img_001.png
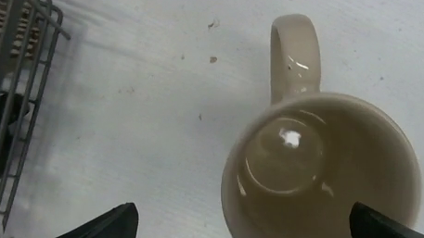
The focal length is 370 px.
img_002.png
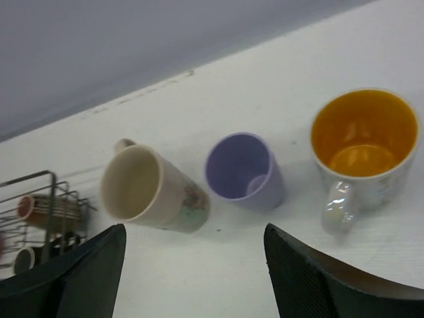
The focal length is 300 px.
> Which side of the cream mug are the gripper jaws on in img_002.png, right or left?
right
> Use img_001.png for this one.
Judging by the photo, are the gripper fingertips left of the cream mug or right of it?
left
